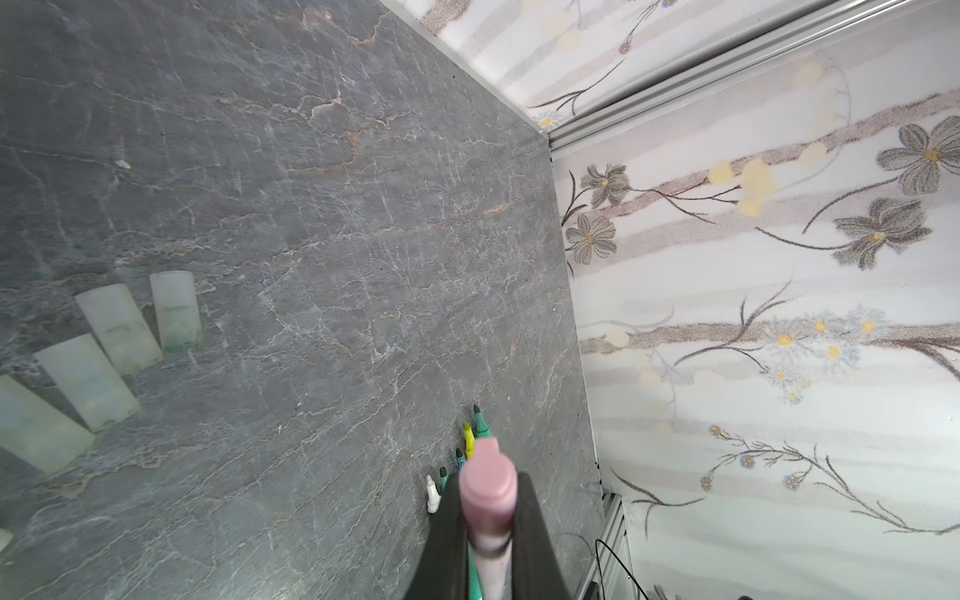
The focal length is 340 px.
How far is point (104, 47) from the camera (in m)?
0.16
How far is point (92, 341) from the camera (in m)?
0.14
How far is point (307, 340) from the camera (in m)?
0.22
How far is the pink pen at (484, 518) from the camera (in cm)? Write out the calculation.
Real span ≈ 1.1 cm
Opposite edges: (465, 518), (512, 518)
Span in the image = 512 − 465 = 47 px
Distance = focal length × real span / span in the image = 340 × 1.1 / 47 = 8.0 cm
